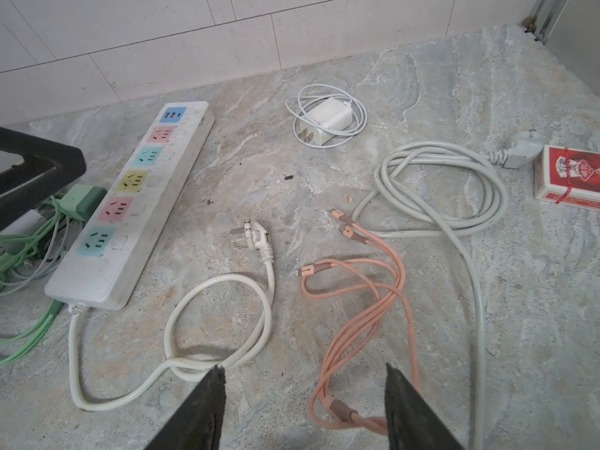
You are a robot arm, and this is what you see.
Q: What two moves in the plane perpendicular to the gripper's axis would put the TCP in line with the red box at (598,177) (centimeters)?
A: 29.2 centimetres to the right, 1.9 centimetres up
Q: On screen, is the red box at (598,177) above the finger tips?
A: yes
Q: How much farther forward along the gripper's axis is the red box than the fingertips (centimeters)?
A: 18.8 centimetres
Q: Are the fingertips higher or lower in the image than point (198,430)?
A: higher
